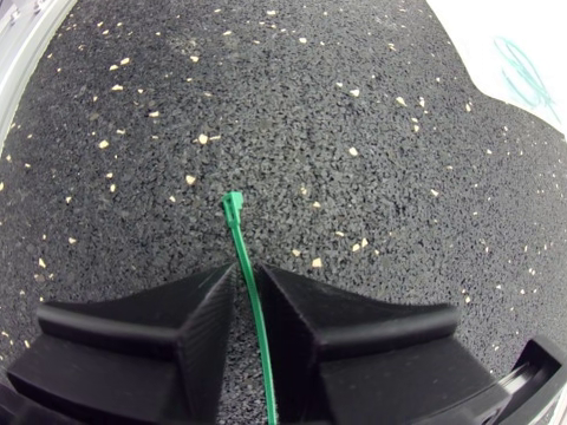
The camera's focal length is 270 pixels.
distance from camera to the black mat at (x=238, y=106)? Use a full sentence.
The black mat at (x=238, y=106) sits 13.2 centimetres from the camera.
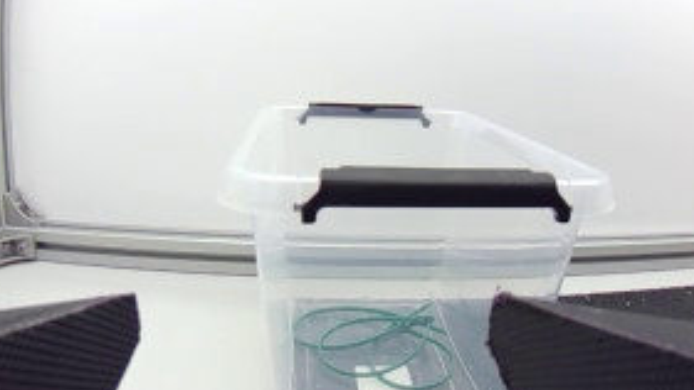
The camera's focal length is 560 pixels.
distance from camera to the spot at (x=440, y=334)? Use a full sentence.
The spot at (x=440, y=334) sits 27.6 centimetres from the camera.
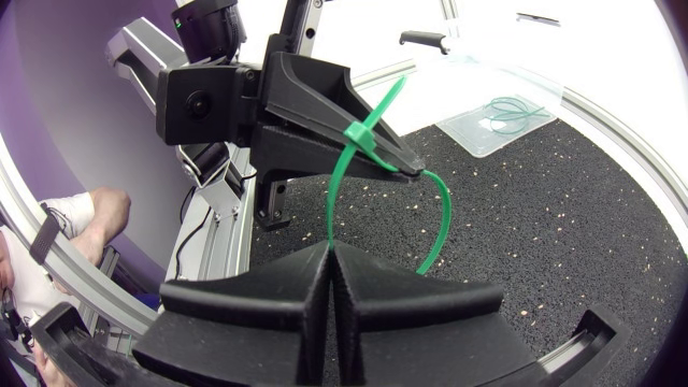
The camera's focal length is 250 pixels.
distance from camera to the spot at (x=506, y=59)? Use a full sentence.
The spot at (x=506, y=59) sits 49.6 centimetres from the camera.
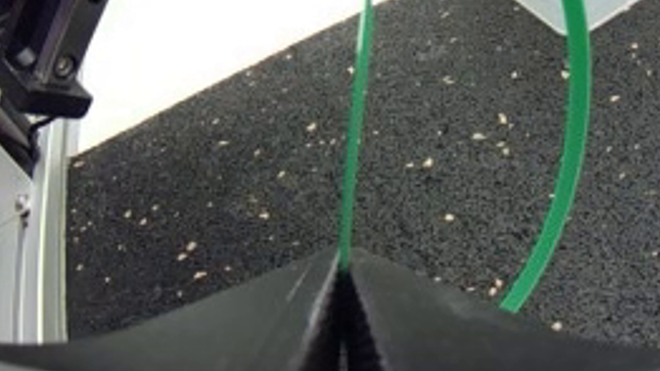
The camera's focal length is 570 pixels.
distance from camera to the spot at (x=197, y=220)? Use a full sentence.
The spot at (x=197, y=220) sits 34.7 centimetres from the camera.
